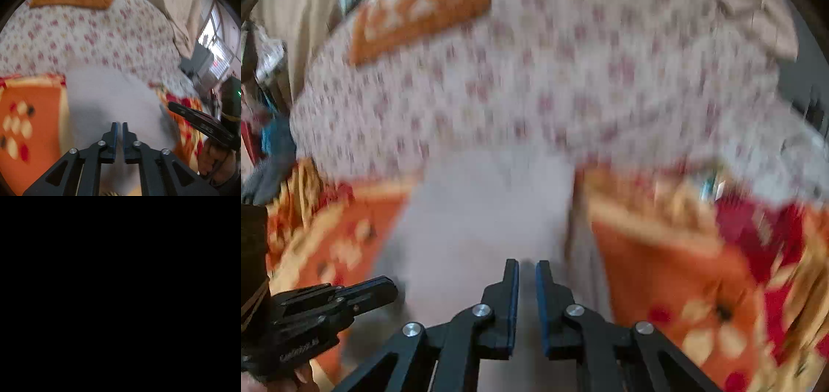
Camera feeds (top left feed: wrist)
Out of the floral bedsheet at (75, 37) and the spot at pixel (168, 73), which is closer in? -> The floral bedsheet at (75, 37).
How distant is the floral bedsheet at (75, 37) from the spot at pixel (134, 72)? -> 31.1 cm.
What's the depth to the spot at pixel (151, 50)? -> 46.2 cm.
